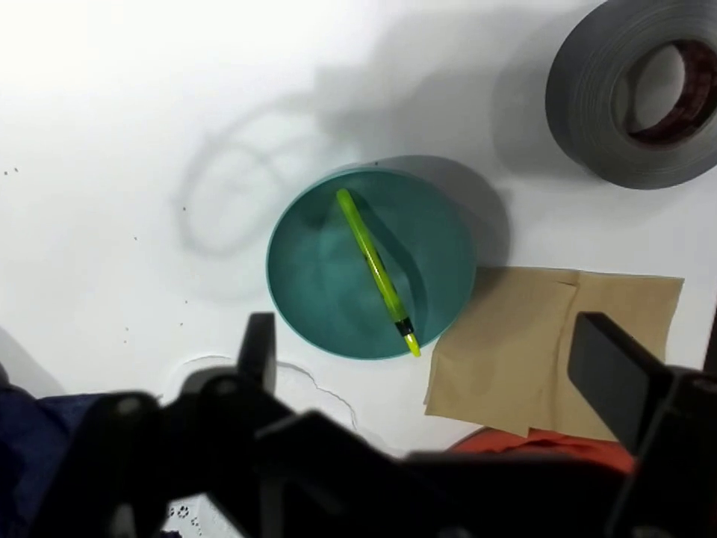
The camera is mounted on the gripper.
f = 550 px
In three-dimensional space, how far apart are the bowl seen at (314, 276) and the pen seen at (373, 258) in mm?
Answer:
Best guess: 64 millimetres.
does point (369, 191) exceed 640 millimetres in distance from the camera
Answer:
No.
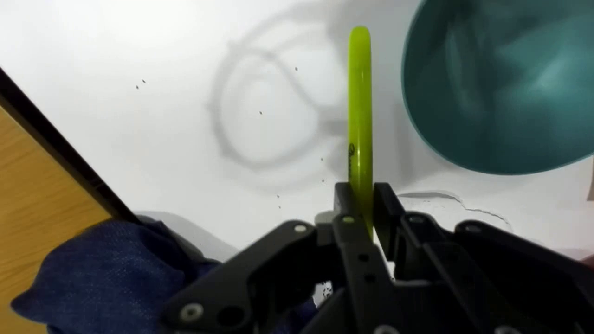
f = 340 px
In three-dimensional space, how far apart are point (143, 291) and the yellow highlighter pen seen at (360, 106) in mm?
Answer:
Best guess: 318 millimetres.
does the yellow highlighter pen seen at (360, 106) exceed 100 millimetres in distance from the camera
Answer:
Yes.
